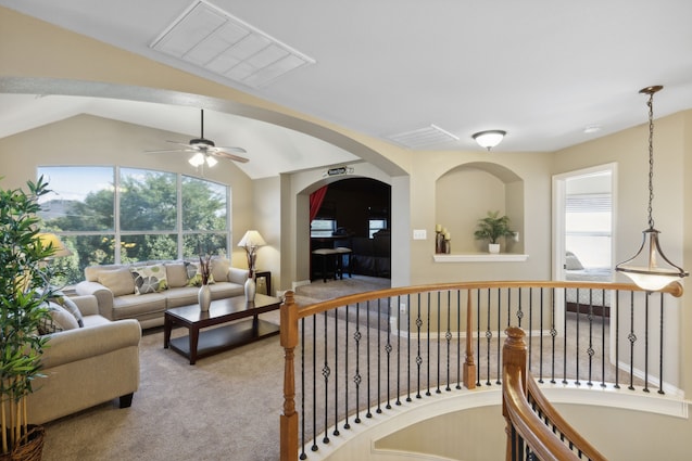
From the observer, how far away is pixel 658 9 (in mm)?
1397

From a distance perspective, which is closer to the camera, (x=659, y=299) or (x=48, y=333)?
(x=48, y=333)

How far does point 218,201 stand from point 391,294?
465 cm

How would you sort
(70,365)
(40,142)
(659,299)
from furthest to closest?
1. (40,142)
2. (659,299)
3. (70,365)

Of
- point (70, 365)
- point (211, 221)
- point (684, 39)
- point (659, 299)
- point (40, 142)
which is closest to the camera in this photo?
point (684, 39)

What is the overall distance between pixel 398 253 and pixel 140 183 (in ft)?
14.2

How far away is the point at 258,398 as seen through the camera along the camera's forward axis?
8.41 feet

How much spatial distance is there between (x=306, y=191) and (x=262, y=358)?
11.4ft

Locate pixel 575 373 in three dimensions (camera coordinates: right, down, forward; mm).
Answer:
(2273, 1421, 3079)

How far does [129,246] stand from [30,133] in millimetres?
1913

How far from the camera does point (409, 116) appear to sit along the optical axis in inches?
109

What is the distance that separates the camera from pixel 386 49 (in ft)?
5.69

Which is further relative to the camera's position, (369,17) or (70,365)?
(70,365)

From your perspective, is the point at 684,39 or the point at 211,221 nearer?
the point at 684,39

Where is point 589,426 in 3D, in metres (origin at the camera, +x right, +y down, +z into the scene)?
(2.20, 1.77, 2.80)

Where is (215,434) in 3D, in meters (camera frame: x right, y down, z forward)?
(-0.89, 1.40, 2.13)

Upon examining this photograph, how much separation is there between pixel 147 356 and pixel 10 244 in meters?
2.23

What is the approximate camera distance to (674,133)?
2.71 metres

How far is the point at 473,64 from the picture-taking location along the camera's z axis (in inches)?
74.2

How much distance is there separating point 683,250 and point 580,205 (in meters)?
3.60

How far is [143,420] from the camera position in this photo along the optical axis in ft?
7.49

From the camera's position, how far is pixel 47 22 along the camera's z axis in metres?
1.50

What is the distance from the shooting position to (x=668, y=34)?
1575mm
